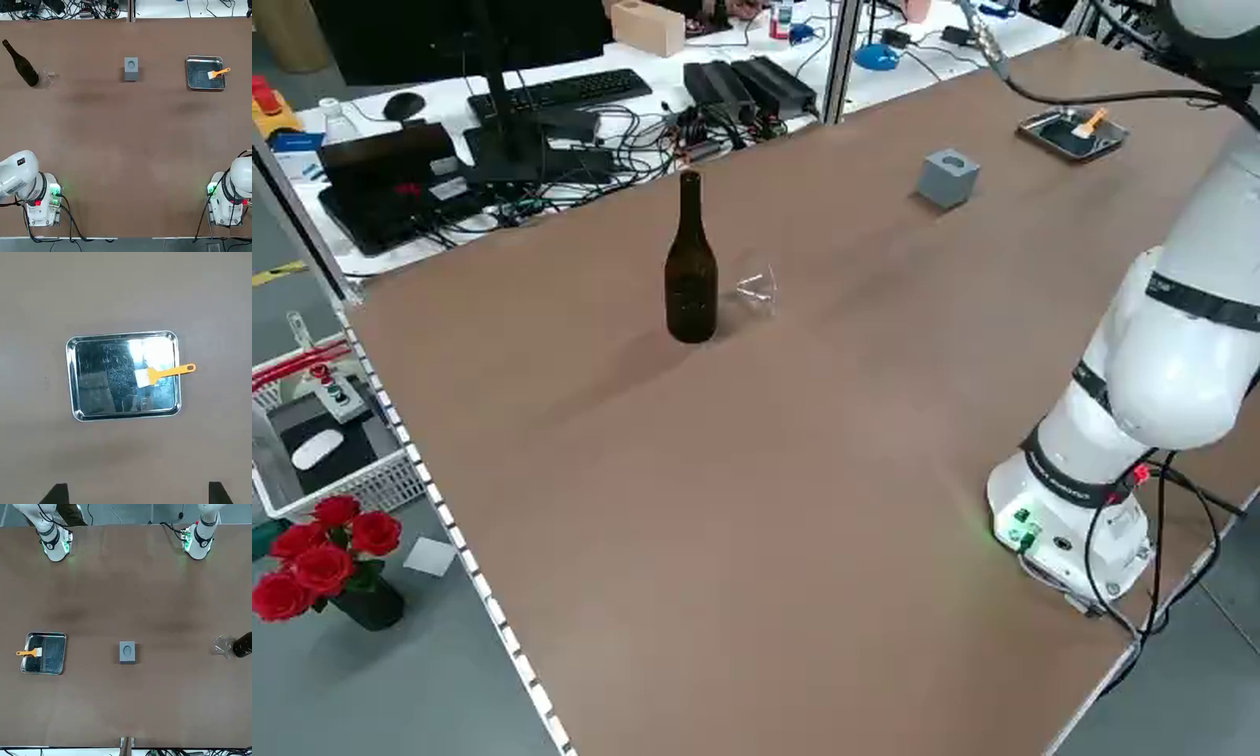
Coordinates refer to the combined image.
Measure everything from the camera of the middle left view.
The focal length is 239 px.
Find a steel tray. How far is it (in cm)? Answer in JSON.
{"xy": [123, 375], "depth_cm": 58.6}
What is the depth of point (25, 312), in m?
0.566
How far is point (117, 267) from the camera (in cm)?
56.0
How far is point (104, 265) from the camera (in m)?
0.559
